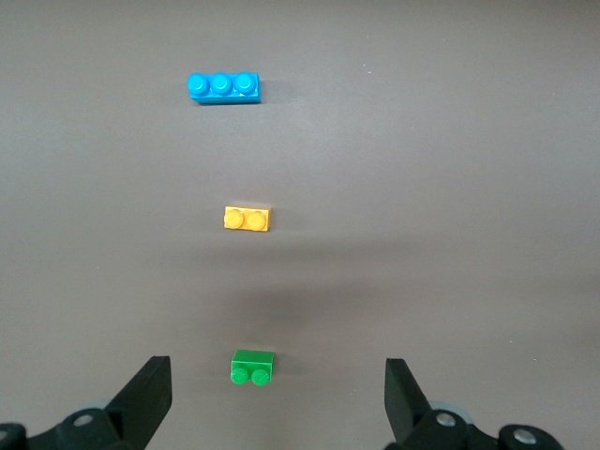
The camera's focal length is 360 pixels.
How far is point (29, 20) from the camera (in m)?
0.516
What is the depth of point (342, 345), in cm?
59.4
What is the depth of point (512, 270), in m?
0.573
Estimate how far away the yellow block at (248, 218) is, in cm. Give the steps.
True size: about 6.4 cm
Opposite edges: (224, 216), (269, 220)
Apparent size = sqrt((269 - 224)^2 + (220 - 216)^2) = 45 px
Distance from the camera = focal length * true size / apparent size = 360 * 6.4 / 45 = 51.2 cm
